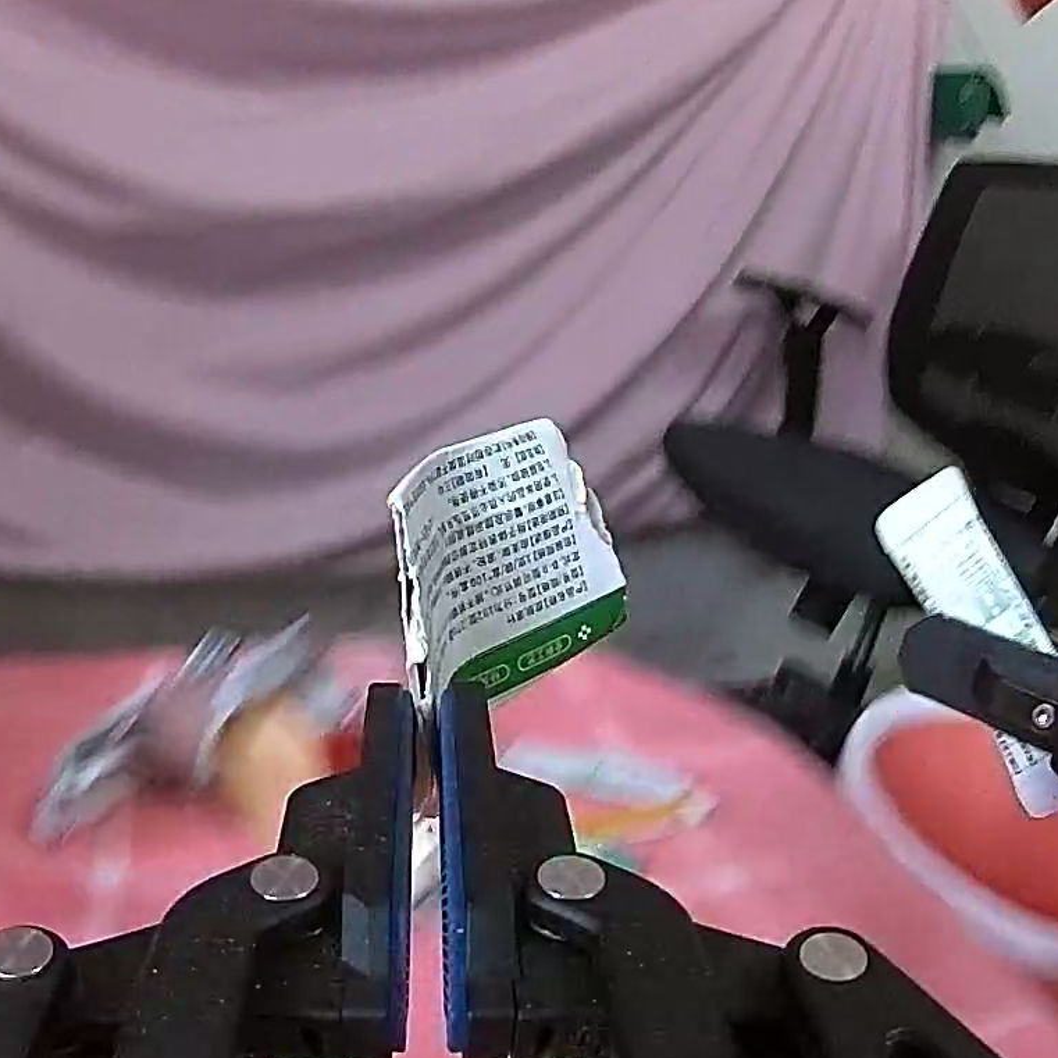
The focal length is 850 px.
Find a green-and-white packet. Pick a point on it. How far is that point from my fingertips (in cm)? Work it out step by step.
Where the fingertips would meet: at (411, 714), depth ≈ 13.1 cm
Green-and-white packet: at (513, 580), depth ≈ 13.4 cm
Forward = object depth - fingertip depth = 13.4 - 13.1 = 0.3 cm
Right of the fingertips ≈ 1.6 cm
Down from the fingertips ≈ -2.1 cm
Distance = sqrt(forward^2 + right^2 + down^2) = sqrt(0.3^2 + 1.6^2 + (-2.1)^2) = 2.7 cm
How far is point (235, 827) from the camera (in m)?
0.28
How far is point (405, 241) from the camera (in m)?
1.05
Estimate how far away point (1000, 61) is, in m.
1.19
